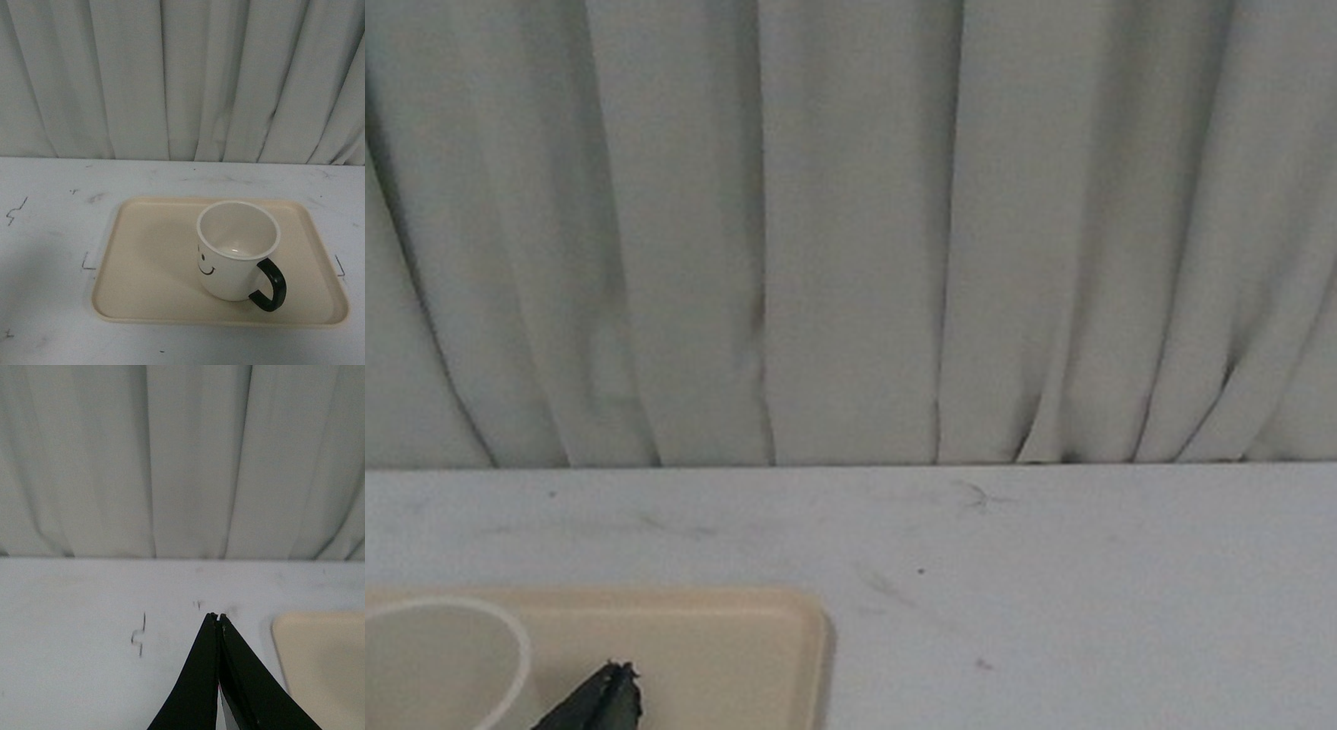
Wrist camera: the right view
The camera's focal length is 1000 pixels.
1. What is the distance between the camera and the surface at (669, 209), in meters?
0.500 m
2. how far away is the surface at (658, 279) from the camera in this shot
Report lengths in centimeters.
52.0 cm
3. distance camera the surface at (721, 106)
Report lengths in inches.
18.8 in
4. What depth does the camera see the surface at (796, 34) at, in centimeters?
46.0 cm
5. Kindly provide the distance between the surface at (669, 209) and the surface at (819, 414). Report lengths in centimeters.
14.9 cm
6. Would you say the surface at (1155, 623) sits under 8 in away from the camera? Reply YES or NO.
NO
